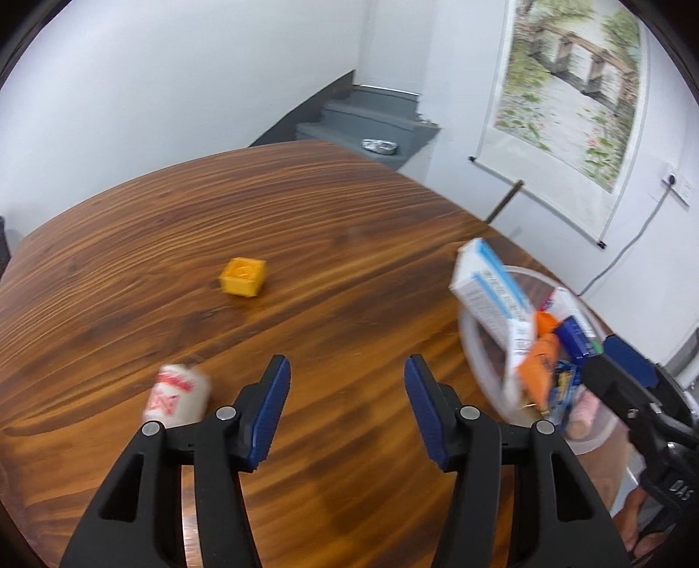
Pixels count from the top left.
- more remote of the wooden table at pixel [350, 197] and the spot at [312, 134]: The spot at [312, 134]
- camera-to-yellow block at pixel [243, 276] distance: 0.233 m
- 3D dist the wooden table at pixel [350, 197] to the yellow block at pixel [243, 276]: 0.257 m
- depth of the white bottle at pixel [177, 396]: 0.134 m
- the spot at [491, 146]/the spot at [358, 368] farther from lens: The spot at [491, 146]
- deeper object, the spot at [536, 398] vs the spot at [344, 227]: The spot at [344, 227]
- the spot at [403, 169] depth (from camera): 1.332 m
